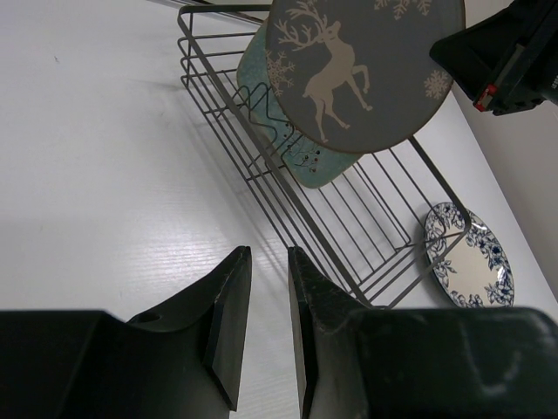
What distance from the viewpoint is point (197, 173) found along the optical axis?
1.421ft

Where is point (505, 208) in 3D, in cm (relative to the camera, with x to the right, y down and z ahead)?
(50.5, -1.3, 76.1)

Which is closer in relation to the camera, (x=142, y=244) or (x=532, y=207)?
(x=142, y=244)

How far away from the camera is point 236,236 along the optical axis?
42.1cm

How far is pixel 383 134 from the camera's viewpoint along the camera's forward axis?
0.363 meters

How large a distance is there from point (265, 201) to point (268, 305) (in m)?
0.140

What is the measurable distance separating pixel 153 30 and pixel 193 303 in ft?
1.763

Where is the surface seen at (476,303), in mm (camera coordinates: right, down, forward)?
(329, 150, 570)

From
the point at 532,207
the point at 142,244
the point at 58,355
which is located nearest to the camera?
the point at 58,355

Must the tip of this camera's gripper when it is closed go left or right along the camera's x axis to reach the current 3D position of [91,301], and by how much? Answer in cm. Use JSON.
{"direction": "left", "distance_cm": 17.4}

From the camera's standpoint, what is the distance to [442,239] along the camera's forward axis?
58.6 centimetres

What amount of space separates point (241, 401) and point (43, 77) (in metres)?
0.424

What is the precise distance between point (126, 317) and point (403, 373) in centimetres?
35.0

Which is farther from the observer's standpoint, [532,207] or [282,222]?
[532,207]

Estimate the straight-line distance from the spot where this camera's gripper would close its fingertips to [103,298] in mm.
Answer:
252

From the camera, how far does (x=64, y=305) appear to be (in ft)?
1.018

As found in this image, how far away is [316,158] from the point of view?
0.463m

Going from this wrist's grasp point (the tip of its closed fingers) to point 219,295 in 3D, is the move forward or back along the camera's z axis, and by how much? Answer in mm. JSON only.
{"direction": "back", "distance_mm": 60}

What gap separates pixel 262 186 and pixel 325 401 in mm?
420

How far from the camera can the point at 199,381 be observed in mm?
65

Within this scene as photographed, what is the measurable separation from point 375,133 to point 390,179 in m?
0.225

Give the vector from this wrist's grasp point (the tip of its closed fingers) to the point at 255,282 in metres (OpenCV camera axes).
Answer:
(-0.025, 0.065, 0.258)

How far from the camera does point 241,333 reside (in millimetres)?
122

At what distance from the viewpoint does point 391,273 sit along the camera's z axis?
0.516 m

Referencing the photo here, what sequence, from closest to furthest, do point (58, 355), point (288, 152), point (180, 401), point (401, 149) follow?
point (58, 355), point (180, 401), point (288, 152), point (401, 149)

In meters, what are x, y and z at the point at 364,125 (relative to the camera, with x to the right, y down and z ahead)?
(0.091, -0.097, 0.372)

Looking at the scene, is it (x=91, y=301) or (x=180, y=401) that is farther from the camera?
(x=91, y=301)
